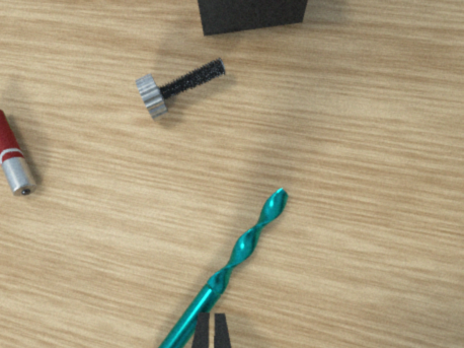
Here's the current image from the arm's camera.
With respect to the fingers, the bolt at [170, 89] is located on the left.
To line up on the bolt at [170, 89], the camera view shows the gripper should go up.
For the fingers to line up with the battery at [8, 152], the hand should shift 3.6 inches left.
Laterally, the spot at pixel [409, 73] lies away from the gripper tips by 3.3 inches right.
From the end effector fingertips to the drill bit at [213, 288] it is 0.5 inches.
